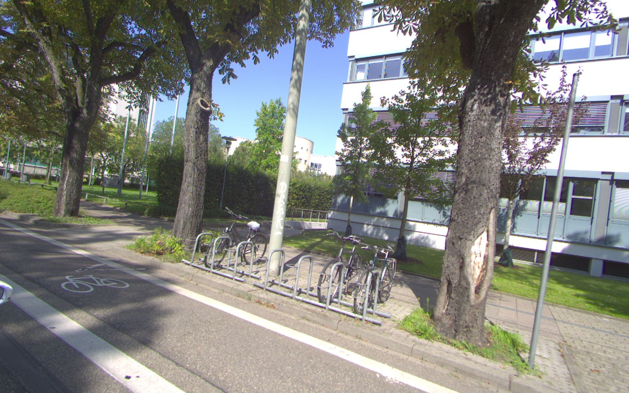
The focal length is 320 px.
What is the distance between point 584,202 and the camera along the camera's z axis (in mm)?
16272

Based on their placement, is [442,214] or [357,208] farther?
[357,208]

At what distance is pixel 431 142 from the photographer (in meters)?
10.3

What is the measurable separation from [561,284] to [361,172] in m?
8.66

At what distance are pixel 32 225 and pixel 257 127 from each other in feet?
79.1

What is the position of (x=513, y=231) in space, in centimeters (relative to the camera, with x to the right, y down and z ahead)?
(890, 115, 1459)

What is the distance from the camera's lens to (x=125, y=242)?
8.37m

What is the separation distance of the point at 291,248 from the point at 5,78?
17.8 m

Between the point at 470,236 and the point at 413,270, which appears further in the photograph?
the point at 413,270

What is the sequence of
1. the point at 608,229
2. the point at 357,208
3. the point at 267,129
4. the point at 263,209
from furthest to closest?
1. the point at 267,129
2. the point at 263,209
3. the point at 357,208
4. the point at 608,229

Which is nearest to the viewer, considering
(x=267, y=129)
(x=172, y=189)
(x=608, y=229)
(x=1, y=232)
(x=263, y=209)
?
(x=1, y=232)

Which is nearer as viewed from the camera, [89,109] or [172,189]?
[89,109]

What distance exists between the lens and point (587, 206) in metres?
15.6

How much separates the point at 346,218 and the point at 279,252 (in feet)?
41.7

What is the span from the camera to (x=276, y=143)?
106 ft

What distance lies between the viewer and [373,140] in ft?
33.6

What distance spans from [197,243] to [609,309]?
30.0ft

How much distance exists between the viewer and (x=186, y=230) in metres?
7.37

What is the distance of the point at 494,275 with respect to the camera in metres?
4.19

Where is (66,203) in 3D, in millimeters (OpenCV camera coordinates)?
(-8058, -44, 10418)

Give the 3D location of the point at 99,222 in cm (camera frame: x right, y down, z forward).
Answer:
(-711, 54, 1061)

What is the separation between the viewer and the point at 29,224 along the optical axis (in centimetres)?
925

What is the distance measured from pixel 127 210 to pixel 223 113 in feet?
37.2
